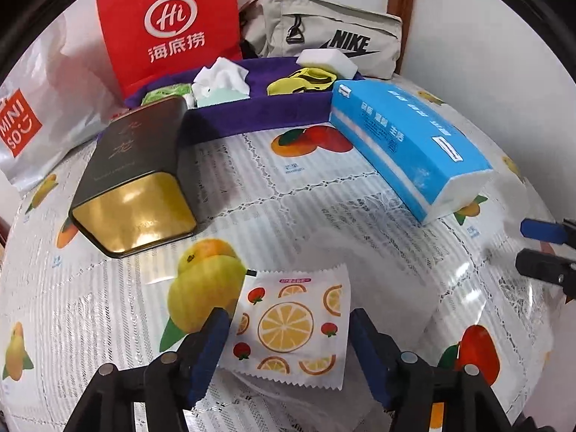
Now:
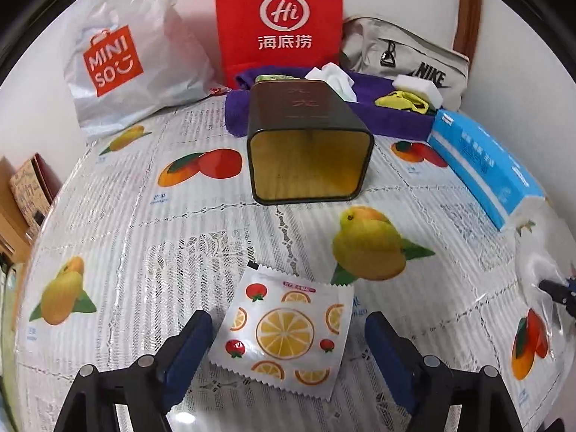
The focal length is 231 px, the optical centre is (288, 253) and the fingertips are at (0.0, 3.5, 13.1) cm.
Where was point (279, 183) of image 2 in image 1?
[125, 235]
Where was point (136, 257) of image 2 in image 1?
[47, 321]
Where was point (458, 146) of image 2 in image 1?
[359, 122]
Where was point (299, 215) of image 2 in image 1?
[143, 266]
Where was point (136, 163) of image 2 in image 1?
[46, 222]
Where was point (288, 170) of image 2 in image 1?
[129, 221]
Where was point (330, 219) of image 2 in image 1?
[170, 264]
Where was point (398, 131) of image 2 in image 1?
[285, 120]
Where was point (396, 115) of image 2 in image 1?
[277, 103]
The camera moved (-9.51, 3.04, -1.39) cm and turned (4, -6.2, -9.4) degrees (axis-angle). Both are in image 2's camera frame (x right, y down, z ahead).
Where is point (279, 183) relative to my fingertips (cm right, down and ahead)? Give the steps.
Same point in image 1: (125, 235)
Lens distortion: too large to triangulate
Depth by eye ≈ 15.2 cm
Right of the camera ≈ -0.6 cm
Down from the camera ≈ -4.8 cm
From the fingertips = (right, down, depth) - fingertips = (-0.6, -4.8, 15.2) - (0.0, 3.5, 13.1) = (-0.6, -8.3, 2.1) cm
Would the fingertips close on that exact spot? no
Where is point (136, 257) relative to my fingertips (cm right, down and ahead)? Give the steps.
Same point in image 1: (47, 321)
Lens distortion: too large to triangulate
Depth by eye ≈ 14.0 cm
Right of the camera ≈ -11.0 cm
Down from the camera ≈ 0.3 cm
From the fingertips = (right, down, depth) - fingertips = (-11.0, 0.3, 14.0) - (0.0, 3.5, 13.1) = (-11.0, -3.2, 0.9) cm
Would the fingertips close on that exact spot? no
